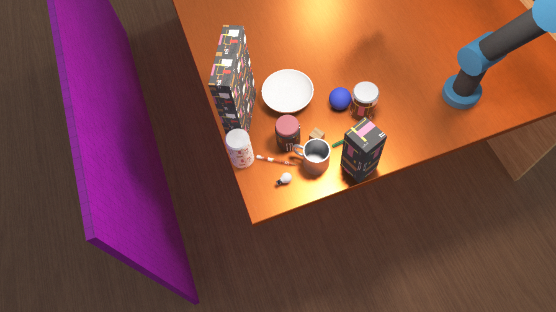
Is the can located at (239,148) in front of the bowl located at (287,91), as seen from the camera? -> Yes.
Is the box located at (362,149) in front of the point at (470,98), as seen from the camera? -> Yes.
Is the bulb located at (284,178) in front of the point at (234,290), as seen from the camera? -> Yes.
